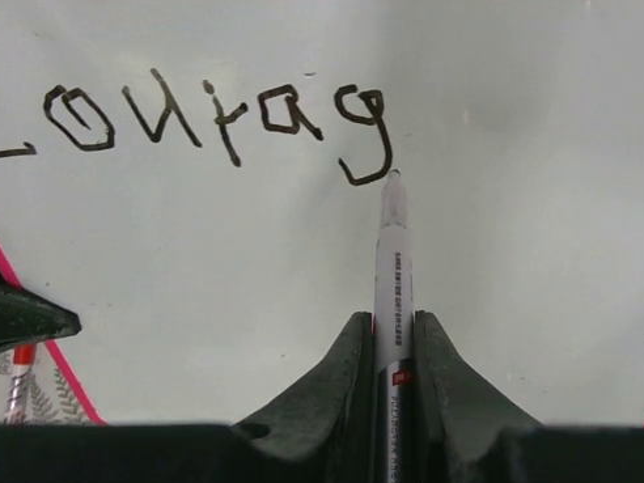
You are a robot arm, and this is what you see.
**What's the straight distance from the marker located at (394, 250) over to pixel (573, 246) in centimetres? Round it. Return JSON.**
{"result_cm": 13}

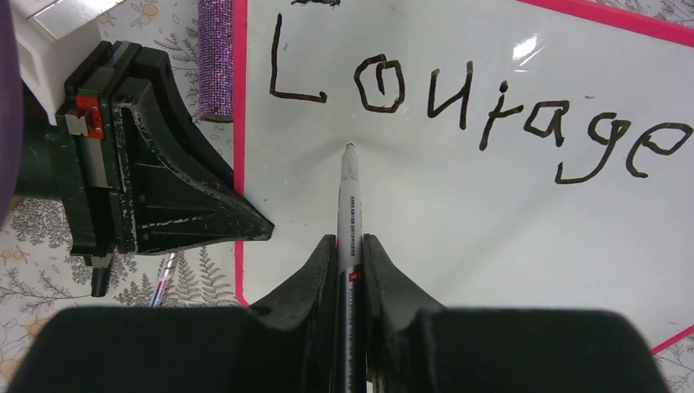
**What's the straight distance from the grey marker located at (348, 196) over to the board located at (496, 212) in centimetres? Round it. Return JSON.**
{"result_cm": 10}

